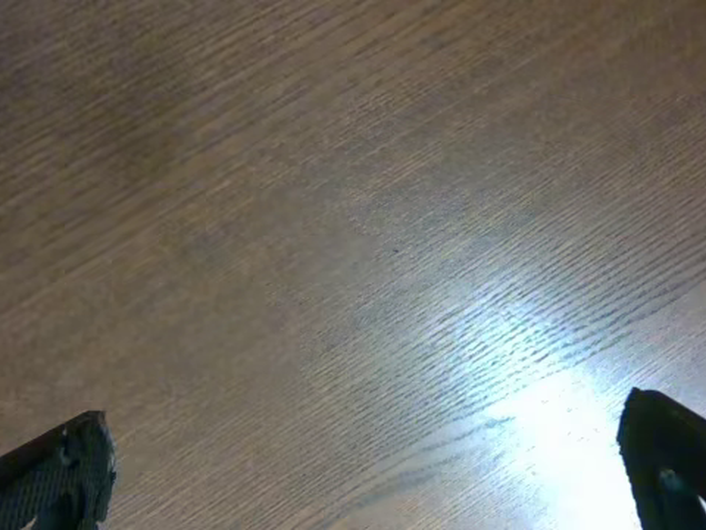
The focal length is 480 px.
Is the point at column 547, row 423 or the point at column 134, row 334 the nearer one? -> point at column 134, row 334
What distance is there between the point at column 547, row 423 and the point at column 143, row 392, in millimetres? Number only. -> 191
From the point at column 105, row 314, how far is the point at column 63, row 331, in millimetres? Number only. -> 17
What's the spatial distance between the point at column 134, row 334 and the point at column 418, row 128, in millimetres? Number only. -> 141
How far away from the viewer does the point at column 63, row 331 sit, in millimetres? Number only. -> 180
